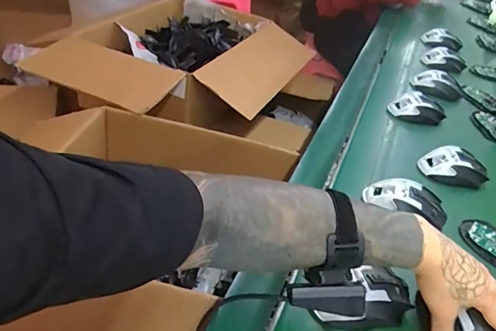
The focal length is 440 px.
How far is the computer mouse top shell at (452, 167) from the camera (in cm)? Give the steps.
Edges: (416, 164), (489, 178)
True size ~ 12.2 cm
Size in the image = sqrt((489 - 416)**2 + (178 - 164)**2) = 74 px
Depth = focal length * true size / size in the image = 440 * 12.2 / 74 = 72.5 cm
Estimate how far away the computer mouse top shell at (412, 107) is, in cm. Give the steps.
Edges: (389, 103), (446, 117)
True size ~ 11.5 cm
Size in the image = sqrt((446 - 389)**2 + (117 - 103)**2) = 59 px
Depth = focal length * true size / size in the image = 440 * 11.5 / 59 = 85.8 cm
